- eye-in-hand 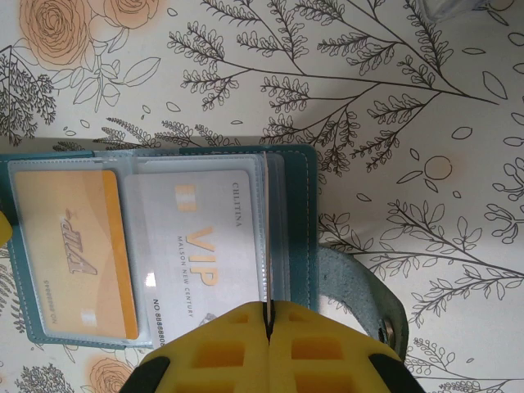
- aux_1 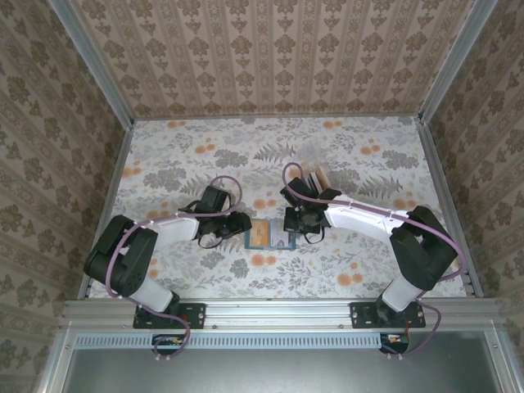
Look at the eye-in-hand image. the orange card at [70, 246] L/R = left
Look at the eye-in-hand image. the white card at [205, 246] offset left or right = 2.6 centimetres left
